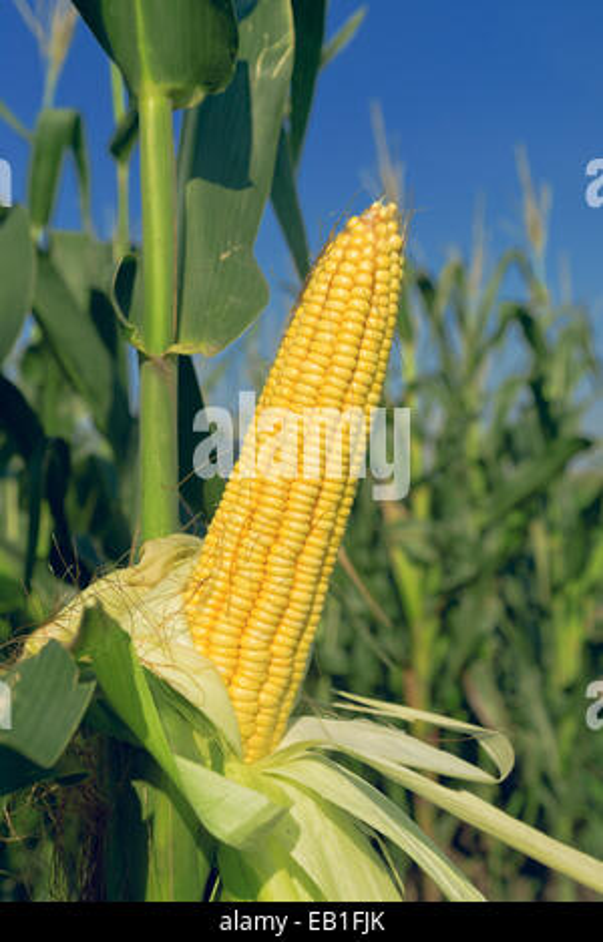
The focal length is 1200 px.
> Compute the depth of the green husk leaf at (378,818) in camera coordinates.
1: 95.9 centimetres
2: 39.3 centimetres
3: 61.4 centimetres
2
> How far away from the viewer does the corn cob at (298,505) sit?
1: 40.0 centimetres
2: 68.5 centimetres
1
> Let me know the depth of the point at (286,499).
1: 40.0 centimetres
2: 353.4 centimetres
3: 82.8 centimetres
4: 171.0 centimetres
1
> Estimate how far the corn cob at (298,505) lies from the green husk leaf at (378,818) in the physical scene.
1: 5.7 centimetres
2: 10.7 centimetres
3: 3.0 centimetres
2
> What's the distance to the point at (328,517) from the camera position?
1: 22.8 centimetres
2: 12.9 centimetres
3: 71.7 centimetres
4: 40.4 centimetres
4
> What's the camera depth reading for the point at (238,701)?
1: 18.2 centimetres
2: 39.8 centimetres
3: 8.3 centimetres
2
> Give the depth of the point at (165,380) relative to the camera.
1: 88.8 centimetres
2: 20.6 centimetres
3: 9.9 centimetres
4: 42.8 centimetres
4
